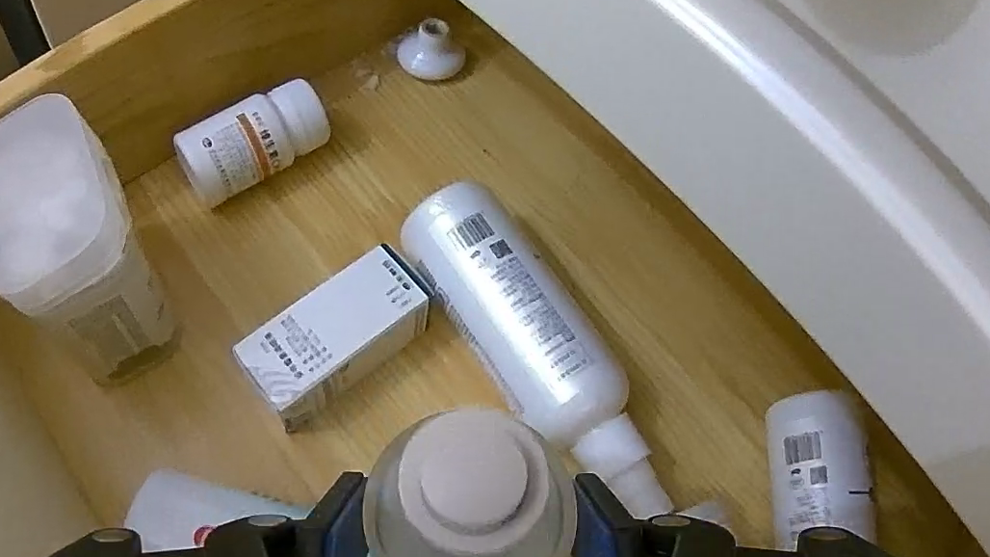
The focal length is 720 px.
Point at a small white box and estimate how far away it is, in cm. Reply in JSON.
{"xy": [331, 337], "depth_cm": 22.6}
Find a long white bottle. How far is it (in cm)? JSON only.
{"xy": [514, 308], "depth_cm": 22.8}
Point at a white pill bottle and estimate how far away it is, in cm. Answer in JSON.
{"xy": [254, 142], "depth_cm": 25.0}
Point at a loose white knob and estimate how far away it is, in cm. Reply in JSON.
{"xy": [432, 53], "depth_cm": 29.9}
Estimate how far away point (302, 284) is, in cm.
25.9
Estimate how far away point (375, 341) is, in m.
0.23
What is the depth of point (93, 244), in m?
0.17
